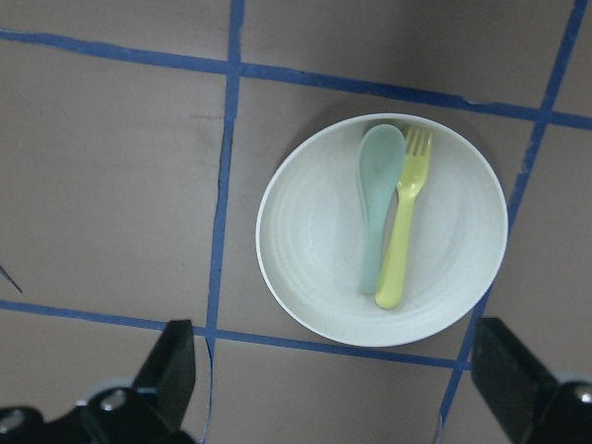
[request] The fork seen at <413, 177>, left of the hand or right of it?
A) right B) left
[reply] A
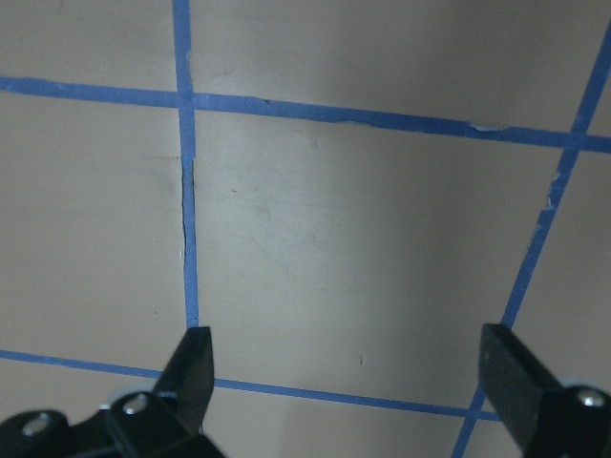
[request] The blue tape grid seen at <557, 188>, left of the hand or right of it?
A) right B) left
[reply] A
